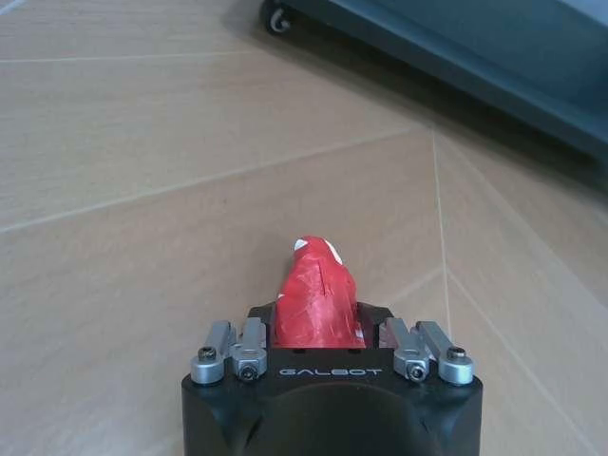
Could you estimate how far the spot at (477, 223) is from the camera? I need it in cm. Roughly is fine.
About 35 cm from the camera.
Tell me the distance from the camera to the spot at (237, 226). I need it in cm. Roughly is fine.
I'd say 25 cm.
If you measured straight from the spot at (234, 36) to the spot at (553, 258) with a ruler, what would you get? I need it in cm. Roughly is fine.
Around 39 cm, point to point.
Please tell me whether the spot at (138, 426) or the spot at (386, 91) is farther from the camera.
The spot at (386, 91), it's more distant.
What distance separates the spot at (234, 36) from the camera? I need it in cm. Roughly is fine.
I'd estimate 37 cm.
